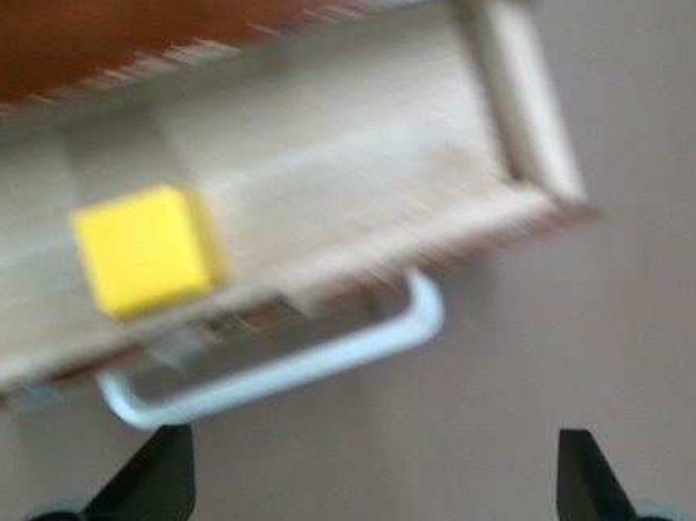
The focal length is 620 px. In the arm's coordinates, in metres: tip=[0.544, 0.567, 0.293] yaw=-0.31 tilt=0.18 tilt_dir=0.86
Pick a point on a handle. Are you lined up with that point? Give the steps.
Handle: pixel (409, 329)
Spot straight below the gripper: (378, 349)
Offset right in the image: about 0.017 m
Offset up in the image: about 0.010 m
Image right, in the arm's axes = (cos(yaw), sin(yaw)) = (cos(-0.31), sin(-0.31)) = (0.952, -0.305)
Image up, in the arm's axes = (-sin(yaw), cos(yaw)) = (0.305, 0.952)
Move = offset right * image right + offset up * image up = 0.017 * (0.952, -0.305) + 0.010 * (0.305, 0.952) = (0.019, 0.004) m
Target = tip + move = (0.544, 0.567) + (0.019, 0.004) = (0.563, 0.571) m
Length of the move = sqrt(0.019^2 + 0.004^2) = 0.019 m
Lined up (within 0.02 m)? 0.019 < 0.02, so yes
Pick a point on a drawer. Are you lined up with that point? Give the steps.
Drawer: pixel (360, 151)
Spot straight below the gripper: (378, 349)
Offset right in the image: about -0.009 m
Offset up in the image: about 0.106 m
Image right, in the arm's axes = (cos(yaw), sin(yaw)) = (cos(-0.31), sin(-0.31)) = (0.952, -0.305)
Image up, in the arm's axes = (-sin(yaw), cos(yaw)) = (0.305, 0.952)
Move = offset right * image right + offset up * image up = -0.009 * (0.952, -0.305) + 0.106 * (0.305, 0.952) = (0.024, 0.104) m
Target = tip + move = (0.544, 0.567) + (0.024, 0.104) = (0.568, 0.671) m
Length of the move = sqrt(0.024^2 + 0.104^2) = 0.107 m
Lined up (within 0.02 m)? 0.107 >= 0.02, so no
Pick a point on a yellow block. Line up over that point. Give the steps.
Yellow block: pixel (149, 247)
Spot straight below the gripper: (378, 349)
Offset right in the image: about -0.102 m
Offset up in the image: about 0.055 m
Image right, in the arm's axes = (cos(yaw), sin(yaw)) = (cos(-0.31), sin(-0.31)) = (0.952, -0.305)
Image up, in the arm's axes = (-sin(yaw), cos(yaw)) = (0.305, 0.952)
Move = offset right * image right + offset up * image up = -0.102 * (0.952, -0.305) + 0.055 * (0.305, 0.952) = (-0.080, 0.083) m
Target = tip + move = (0.544, 0.567) + (-0.080, 0.083) = (0.464, 0.650) m
Length of the move = sqrt((-0.080)^2 + 0.083^2) = 0.115 m
Already lined up (within 0.02 m)? 0.115 >= 0.02, so no
